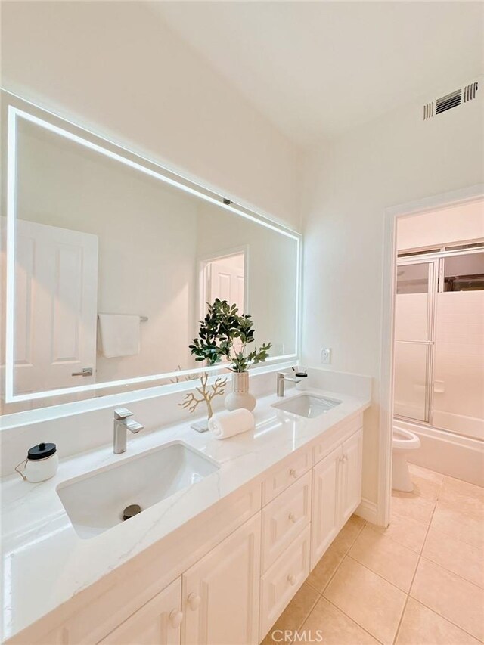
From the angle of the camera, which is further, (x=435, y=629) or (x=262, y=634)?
(x=435, y=629)

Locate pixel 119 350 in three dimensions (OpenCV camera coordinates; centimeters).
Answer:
(-57, 13, 120)

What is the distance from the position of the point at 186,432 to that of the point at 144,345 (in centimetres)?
47

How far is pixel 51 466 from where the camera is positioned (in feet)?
2.69

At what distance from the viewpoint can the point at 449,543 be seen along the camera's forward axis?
5.10ft

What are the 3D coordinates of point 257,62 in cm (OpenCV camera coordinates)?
(8, -138, 137)

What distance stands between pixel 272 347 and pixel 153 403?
1.03 metres

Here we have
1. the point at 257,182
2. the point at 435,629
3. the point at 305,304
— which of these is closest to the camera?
the point at 435,629

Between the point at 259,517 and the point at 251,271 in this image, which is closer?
the point at 259,517

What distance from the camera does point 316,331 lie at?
201cm

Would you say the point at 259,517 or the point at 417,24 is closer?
the point at 259,517

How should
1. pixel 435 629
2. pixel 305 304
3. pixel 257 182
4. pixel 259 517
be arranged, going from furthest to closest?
pixel 305 304 > pixel 257 182 > pixel 435 629 > pixel 259 517

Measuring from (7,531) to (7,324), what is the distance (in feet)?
2.02

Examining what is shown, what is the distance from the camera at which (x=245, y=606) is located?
0.89 metres

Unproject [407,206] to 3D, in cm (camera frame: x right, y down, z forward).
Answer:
(102, -71, 158)

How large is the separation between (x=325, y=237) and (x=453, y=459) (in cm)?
218

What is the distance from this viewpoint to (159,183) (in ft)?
4.22

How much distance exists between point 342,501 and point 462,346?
7.71 feet

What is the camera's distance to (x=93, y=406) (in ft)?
3.50

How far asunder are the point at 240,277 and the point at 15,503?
1463 mm

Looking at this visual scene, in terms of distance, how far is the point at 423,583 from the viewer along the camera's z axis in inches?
52.1

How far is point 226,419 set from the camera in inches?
44.1

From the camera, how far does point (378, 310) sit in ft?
5.59
